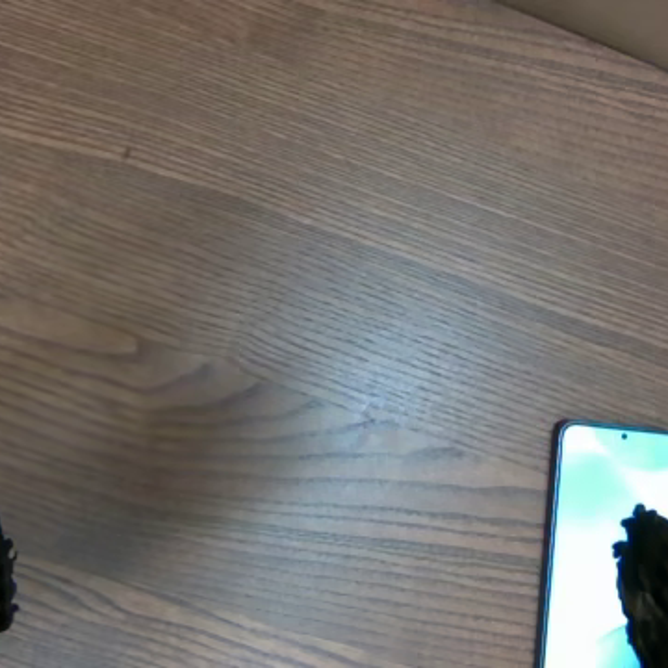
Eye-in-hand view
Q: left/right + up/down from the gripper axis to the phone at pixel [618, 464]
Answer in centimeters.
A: 18 cm to the right / 14 cm down
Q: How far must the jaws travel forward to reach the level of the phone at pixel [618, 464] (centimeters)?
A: ~20 cm
